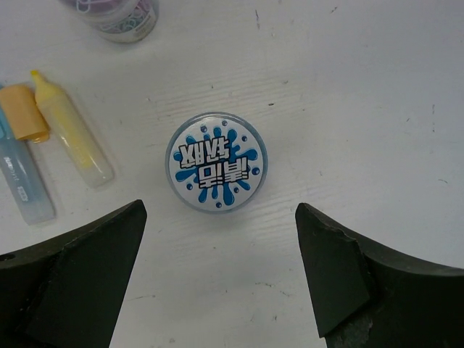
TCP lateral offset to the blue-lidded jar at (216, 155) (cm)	0.4 left
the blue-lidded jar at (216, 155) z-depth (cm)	17.4
